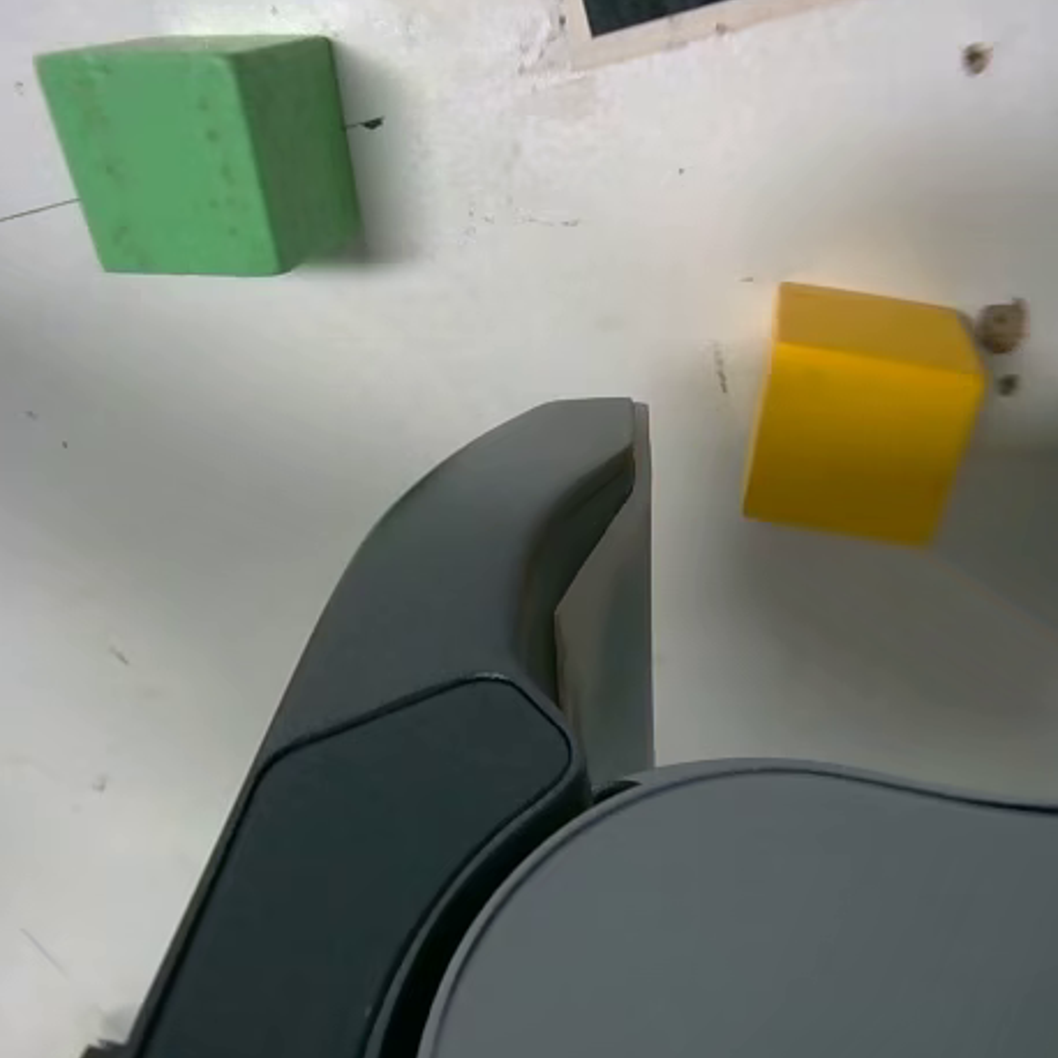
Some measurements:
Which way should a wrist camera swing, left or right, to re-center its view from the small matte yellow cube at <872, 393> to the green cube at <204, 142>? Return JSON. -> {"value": "left"}
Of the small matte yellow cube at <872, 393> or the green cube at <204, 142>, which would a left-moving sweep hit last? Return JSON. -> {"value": "the green cube"}
